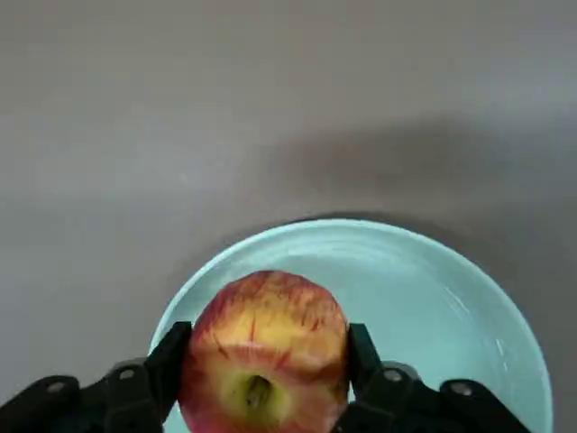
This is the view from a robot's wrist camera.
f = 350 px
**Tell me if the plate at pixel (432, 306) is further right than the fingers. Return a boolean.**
True

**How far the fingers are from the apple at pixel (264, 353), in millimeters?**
That's about 43 millimeters.

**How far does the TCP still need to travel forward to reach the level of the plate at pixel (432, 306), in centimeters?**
2.1 centimeters forward.

